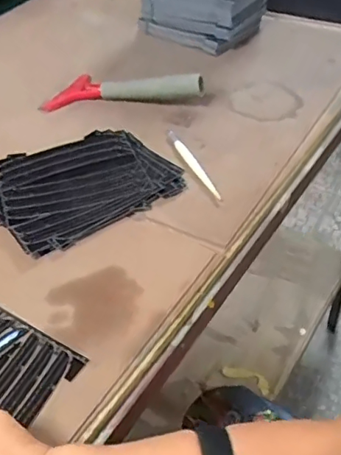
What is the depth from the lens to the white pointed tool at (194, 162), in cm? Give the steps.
Opposite edges: (168, 132), (221, 200)
Actual span parallel to the image plane: about 9.7 cm
Apparent span = sqrt((221 - 168)^2 + (200 - 132)^2) = 86 px
Focal length: about 520 px
Depth = focal length * actual span / apparent span = 520 * 9.7 / 86 = 58.7 cm
